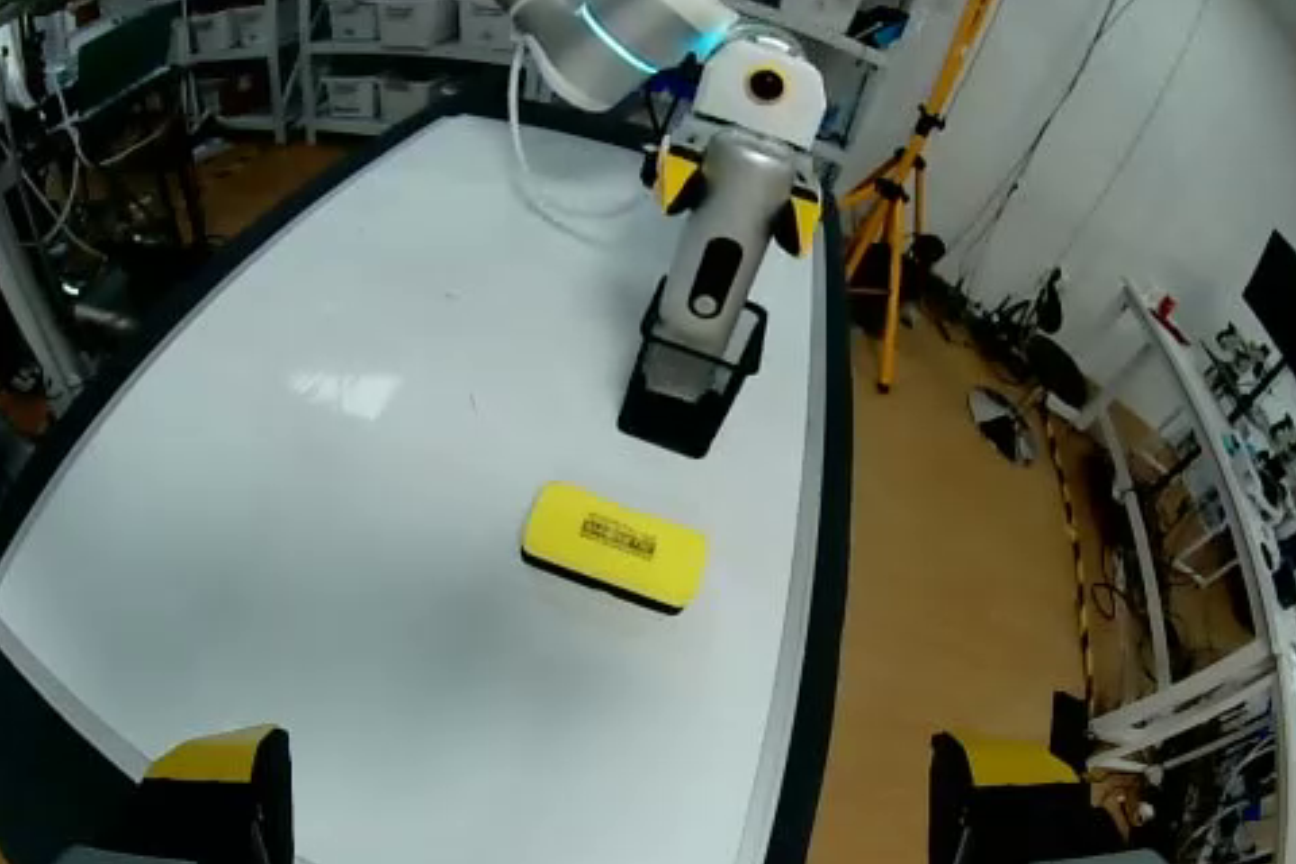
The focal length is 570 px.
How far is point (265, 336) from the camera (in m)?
0.416
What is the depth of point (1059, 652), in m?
1.322
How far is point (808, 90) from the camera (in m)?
0.280
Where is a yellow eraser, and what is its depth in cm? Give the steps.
Position in the image: (592, 541)
Edges: (531, 518), (701, 579)
Size in the image = sqrt((701 - 531)**2 + (579 - 518)**2) = 181 px
Physical size ~ 10.9 cm
Distance from the camera = focal length * physical size / size in the image = 570 * 10.9 / 181 = 34.3 cm
